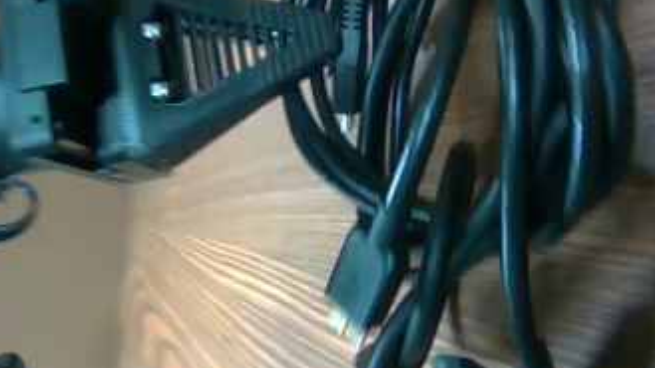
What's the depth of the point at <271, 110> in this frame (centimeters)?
37.8
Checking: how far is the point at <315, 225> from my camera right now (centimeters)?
31.9
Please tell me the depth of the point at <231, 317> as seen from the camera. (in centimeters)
43.3
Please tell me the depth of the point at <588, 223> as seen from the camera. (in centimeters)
17.3
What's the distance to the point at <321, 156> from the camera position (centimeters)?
21.9
